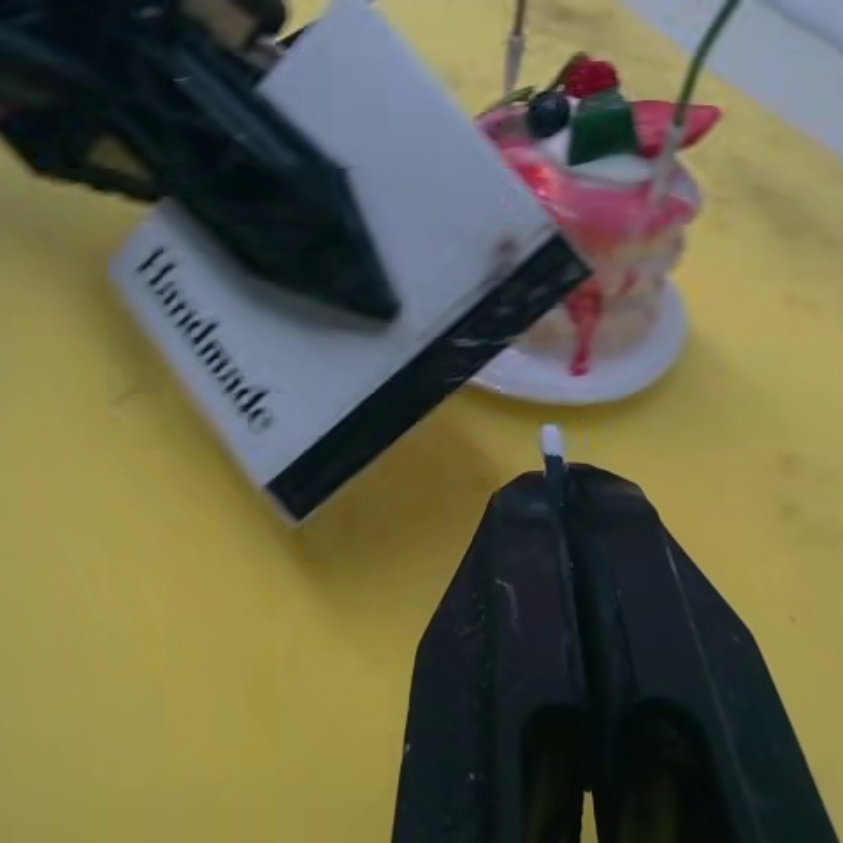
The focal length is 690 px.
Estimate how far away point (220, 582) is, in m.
0.172
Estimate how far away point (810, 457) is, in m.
0.248
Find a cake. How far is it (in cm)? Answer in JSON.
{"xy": [580, 144], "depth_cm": 20.2}
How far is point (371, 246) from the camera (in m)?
0.136
